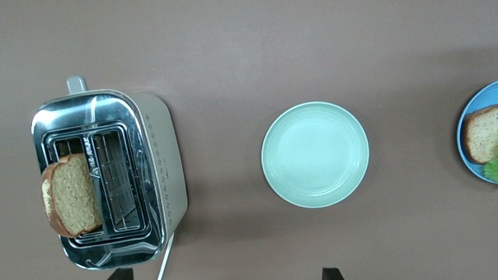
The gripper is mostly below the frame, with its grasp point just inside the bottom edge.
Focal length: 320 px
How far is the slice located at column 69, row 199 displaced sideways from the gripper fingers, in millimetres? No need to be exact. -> Left: 224 mm
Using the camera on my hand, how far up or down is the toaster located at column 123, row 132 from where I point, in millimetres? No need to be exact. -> Up: 69 mm
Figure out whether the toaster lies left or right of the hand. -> Left
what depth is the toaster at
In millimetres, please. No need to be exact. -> 421 mm
